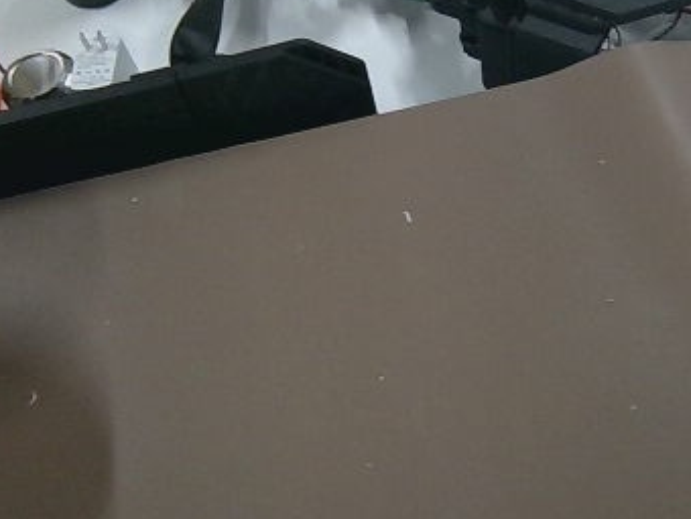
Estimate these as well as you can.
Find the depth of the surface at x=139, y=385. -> 50.3 centimetres
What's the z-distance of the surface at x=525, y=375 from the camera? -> 46.8 centimetres
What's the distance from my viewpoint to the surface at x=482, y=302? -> 49.1 centimetres
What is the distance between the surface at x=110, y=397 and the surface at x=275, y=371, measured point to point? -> 8.5 centimetres
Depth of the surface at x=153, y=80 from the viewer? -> 54.7 centimetres
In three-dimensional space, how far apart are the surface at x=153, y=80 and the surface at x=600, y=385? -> 29.9 centimetres
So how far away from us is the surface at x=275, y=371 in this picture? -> 49.3 centimetres
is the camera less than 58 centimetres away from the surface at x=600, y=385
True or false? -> true
